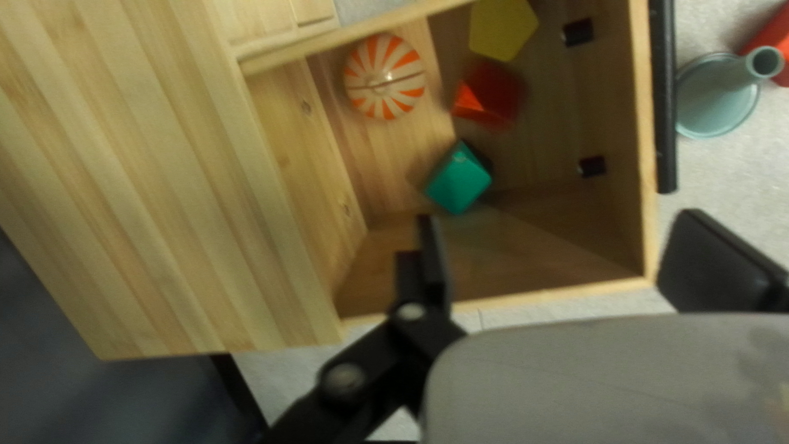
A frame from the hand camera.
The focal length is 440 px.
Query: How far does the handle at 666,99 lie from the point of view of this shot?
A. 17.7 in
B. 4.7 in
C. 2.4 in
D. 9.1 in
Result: D
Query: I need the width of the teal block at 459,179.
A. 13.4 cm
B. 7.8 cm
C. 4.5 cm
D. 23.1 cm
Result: C
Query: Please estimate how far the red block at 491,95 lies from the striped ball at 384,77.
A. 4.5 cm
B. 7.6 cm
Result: B
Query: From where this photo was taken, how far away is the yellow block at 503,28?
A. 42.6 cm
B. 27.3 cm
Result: B
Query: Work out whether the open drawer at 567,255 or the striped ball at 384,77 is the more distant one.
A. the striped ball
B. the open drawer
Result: A
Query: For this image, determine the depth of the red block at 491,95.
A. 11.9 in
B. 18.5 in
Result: A
